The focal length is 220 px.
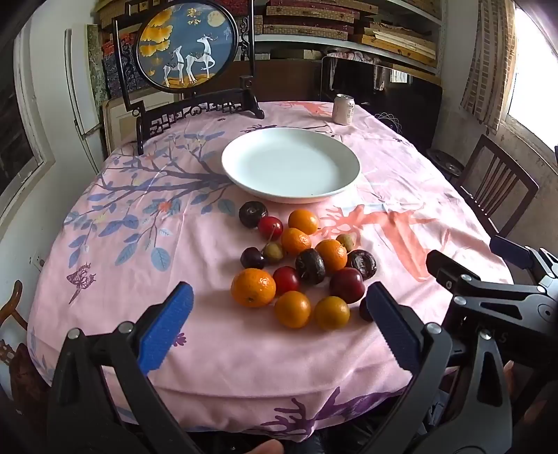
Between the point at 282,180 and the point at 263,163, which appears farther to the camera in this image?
the point at 263,163

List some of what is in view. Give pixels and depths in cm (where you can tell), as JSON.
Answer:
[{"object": "white empty plate", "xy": [290, 164], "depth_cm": 40.3}, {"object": "dark stand", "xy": [187, 45]}]

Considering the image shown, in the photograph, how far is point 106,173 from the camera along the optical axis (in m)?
0.396

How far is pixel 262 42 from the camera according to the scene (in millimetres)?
1014

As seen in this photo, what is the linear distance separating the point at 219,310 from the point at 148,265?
0.392 feet

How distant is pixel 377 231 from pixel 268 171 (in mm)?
217

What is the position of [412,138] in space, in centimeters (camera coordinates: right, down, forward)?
(98.3, -61.1, 127.9)

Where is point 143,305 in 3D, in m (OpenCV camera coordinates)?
(-0.161, 0.099, 0.204)

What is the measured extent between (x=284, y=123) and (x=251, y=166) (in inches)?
10.08

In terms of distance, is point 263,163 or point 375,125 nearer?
point 263,163

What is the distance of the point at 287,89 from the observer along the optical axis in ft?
3.720

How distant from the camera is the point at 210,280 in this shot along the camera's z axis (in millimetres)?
237

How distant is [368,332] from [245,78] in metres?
0.695

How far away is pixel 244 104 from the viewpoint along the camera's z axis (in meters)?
0.623

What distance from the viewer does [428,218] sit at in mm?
307

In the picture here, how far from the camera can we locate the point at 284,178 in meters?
0.370

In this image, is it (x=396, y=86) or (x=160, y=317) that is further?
(x=396, y=86)

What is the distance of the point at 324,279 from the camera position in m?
0.239
